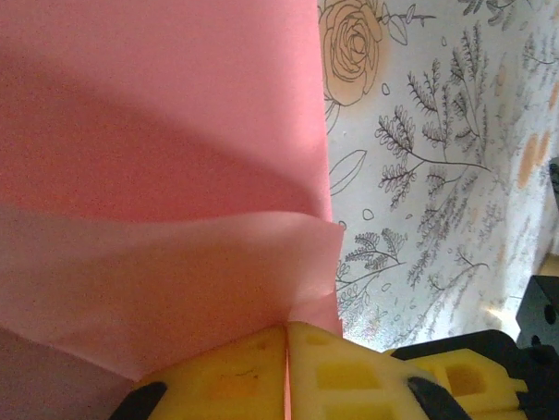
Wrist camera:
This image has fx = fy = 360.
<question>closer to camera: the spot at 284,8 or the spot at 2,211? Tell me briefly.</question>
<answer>Should be the spot at 2,211.</answer>
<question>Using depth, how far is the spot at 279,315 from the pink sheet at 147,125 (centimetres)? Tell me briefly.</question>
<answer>Roughly 5.5 cm.</answer>
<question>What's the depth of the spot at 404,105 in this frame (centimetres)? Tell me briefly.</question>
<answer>The spot at 404,105 sits about 11.1 cm away.</answer>
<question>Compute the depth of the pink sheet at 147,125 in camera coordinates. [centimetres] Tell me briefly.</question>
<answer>Its depth is about 5.6 cm.</answer>
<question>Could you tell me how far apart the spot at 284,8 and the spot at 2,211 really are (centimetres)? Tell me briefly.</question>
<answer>They're about 5.9 cm apart.</answer>
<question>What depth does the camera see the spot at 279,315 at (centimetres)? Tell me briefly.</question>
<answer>I'd say 8.9 cm.</answer>
